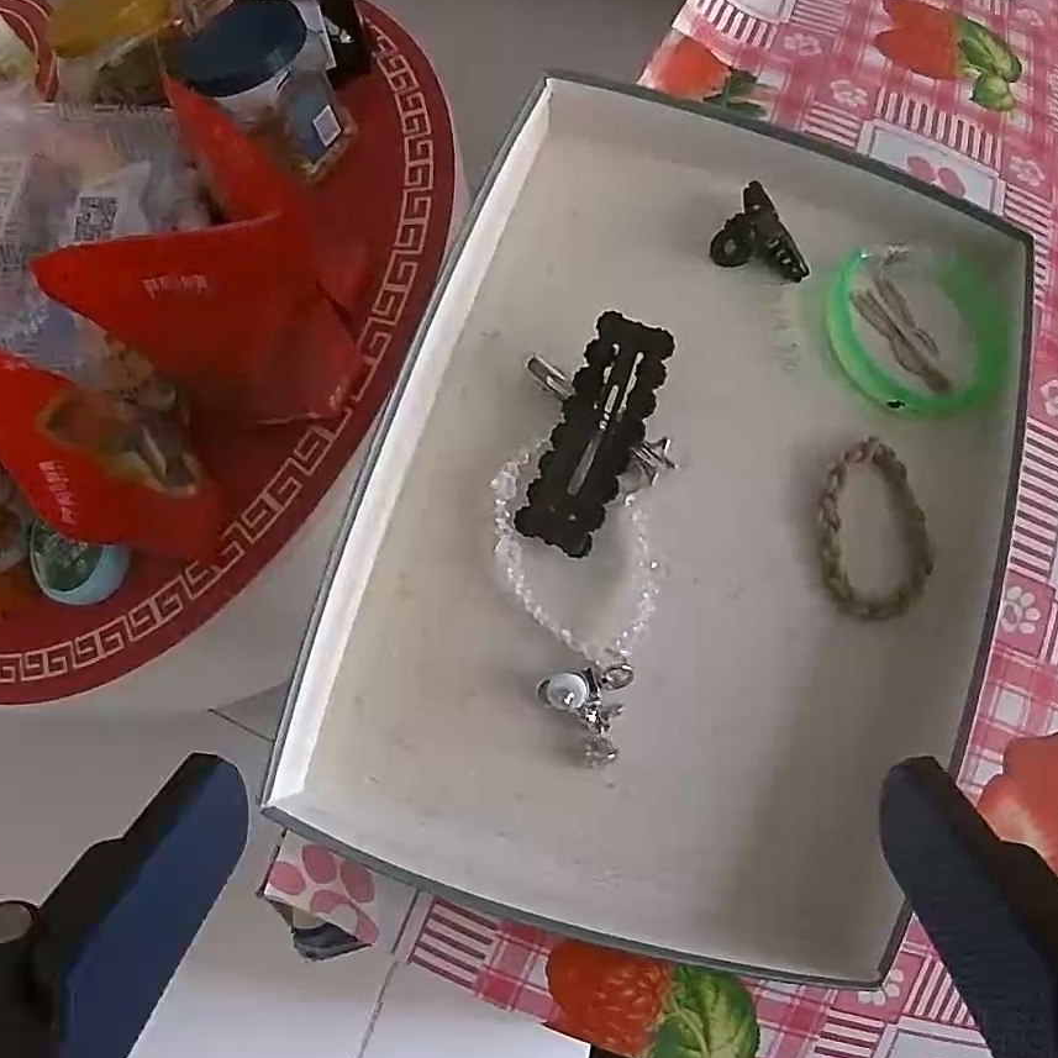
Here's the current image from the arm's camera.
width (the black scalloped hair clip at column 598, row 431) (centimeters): 3
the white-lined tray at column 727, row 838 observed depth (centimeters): 24
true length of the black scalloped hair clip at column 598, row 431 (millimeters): 80
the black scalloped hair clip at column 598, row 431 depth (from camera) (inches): 10
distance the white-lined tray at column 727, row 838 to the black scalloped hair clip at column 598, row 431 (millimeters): 145
